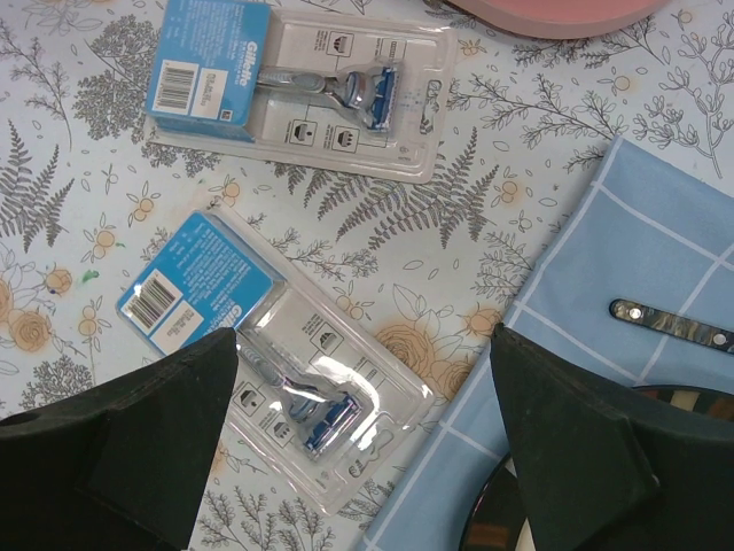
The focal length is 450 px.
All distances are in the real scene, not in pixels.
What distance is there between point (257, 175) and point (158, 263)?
83 mm

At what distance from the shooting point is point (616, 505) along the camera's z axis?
7.4 centimetres

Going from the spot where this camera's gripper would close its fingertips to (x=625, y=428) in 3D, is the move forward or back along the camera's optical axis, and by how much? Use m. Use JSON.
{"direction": "back", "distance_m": 0.077}

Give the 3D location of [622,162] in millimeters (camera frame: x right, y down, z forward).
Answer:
(145, -67, 254)

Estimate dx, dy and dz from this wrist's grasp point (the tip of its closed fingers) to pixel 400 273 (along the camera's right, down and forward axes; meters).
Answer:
(0.022, -0.023, 0.131)

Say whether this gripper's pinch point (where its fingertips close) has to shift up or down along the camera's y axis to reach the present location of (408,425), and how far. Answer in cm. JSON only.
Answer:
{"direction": "down", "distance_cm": 6.9}

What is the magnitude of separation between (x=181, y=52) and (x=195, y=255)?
13.0 centimetres

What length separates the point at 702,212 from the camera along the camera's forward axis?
9.87 inches

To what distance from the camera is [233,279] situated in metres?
0.269

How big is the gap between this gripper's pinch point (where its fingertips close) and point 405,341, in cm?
13.3

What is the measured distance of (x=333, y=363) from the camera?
281mm

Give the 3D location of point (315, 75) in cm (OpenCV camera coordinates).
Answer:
(-3.2, -12.6, 27.5)

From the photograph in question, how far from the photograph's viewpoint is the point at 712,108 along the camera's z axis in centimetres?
26.6

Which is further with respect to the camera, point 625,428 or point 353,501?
point 353,501

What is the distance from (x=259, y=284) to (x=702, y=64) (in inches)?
11.67

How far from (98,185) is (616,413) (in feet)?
1.101

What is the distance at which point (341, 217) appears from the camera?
287 mm

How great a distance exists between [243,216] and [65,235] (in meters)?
0.128

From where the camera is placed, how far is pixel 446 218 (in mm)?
279

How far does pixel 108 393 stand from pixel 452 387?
0.702 feet

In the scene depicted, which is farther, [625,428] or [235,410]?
[235,410]

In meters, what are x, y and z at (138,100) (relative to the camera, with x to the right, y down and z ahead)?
(-0.158, -0.124, 0.308)

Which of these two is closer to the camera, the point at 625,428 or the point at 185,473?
the point at 625,428

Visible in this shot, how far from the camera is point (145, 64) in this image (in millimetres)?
309

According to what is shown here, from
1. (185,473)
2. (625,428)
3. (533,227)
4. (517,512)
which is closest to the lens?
(625,428)

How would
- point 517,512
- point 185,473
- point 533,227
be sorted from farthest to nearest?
point 533,227
point 517,512
point 185,473

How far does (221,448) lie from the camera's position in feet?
0.939
